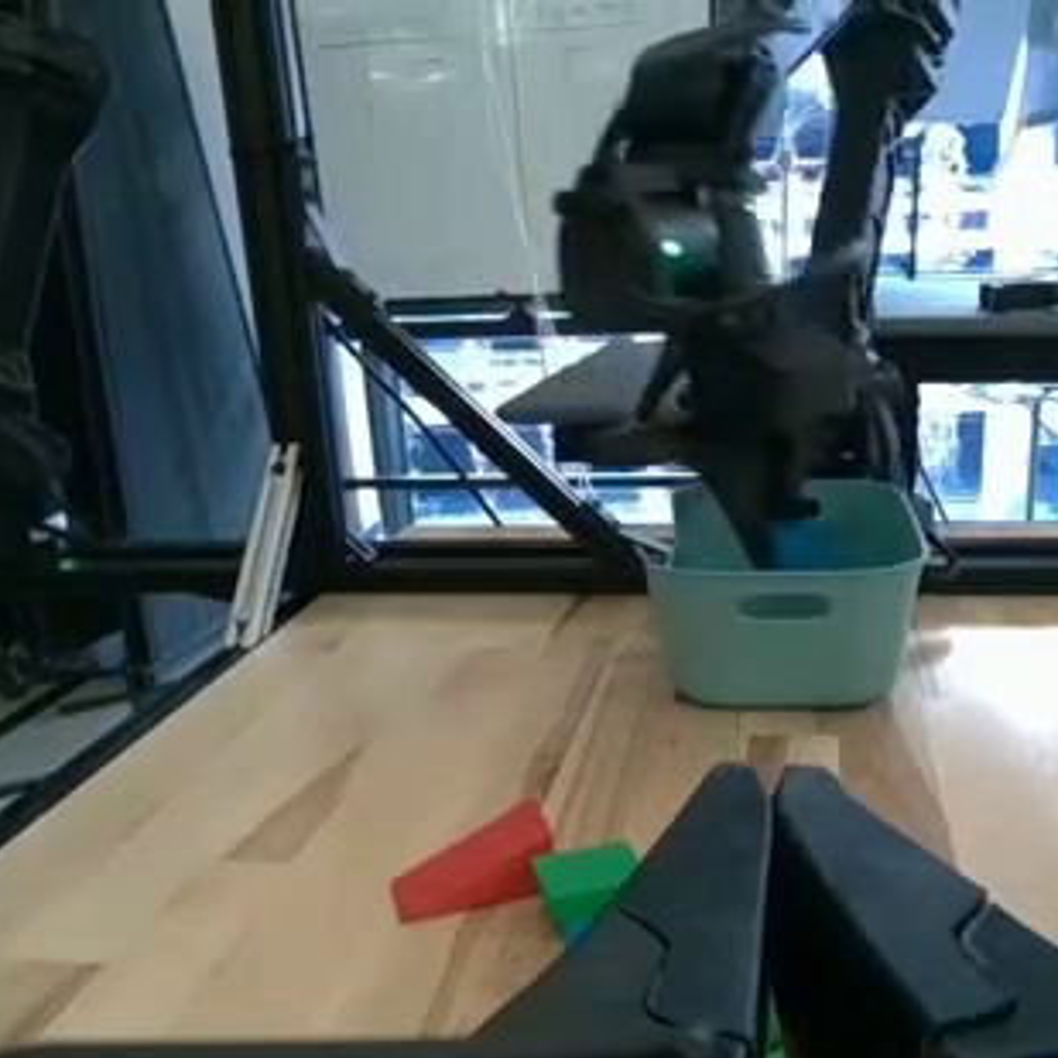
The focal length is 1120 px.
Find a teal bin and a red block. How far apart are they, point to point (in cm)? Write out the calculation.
Teal bin: at (778, 635), depth ≈ 56.4 cm
Red block: at (477, 874), depth ≈ 42.7 cm
Difference across the image ≈ 15.7 cm
Depth difference = 56.4 − 42.7 = 13.7 cm
Distance = √(difference across the image² + depth difference²) = √(15.7² + 13.7²) = 20.8 cm
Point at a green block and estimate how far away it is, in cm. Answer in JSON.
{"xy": [583, 874], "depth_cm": 40.9}
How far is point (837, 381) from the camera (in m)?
0.564
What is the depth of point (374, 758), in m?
0.551
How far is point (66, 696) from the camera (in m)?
2.839
